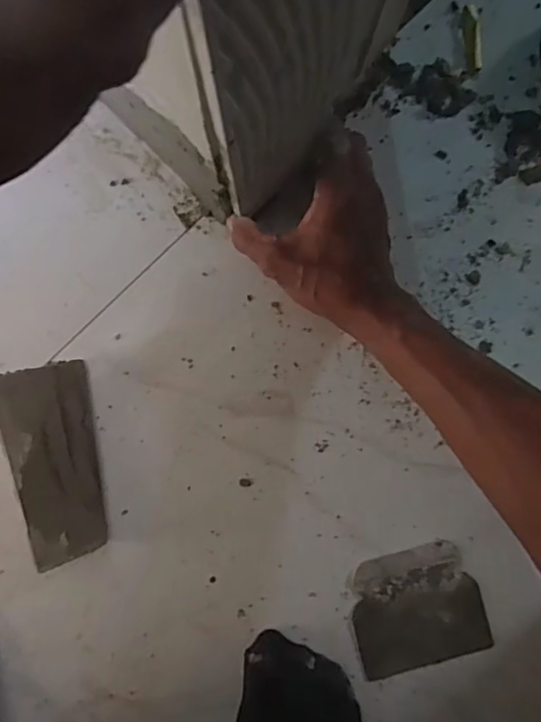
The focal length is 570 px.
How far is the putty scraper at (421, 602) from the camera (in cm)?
47.9
